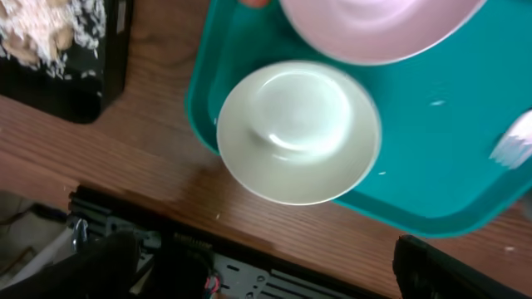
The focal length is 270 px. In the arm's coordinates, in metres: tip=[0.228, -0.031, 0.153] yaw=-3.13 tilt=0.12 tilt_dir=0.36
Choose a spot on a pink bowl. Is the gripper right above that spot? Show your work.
Pink bowl: at (368, 32)
Going straight down, the gripper lands at: (287, 103)
Gap right in the image ≈ 0.055 m
Gap up in the image ≈ 0.058 m
Image right, in the arm's axes = (cos(yaw), sin(yaw)) = (cos(-3.13), sin(-3.13)) = (-1.000, -0.012)
Image up, in the arm's axes = (-sin(yaw), cos(yaw)) = (0.012, -1.000)
Move = gap right × image right + gap up × image up = 0.055 × (-1.000, -0.012) + 0.058 × (0.012, -1.000) = (-0.054, -0.059) m
New position = tip + move = (0.228, -0.031) + (-0.054, -0.059) = (0.174, -0.090) m
Length of the move = √((-0.054)² + (-0.059)²) = 0.080 m
Lined up (within 0.02 m)? 0.080 ≥ 0.02, so no
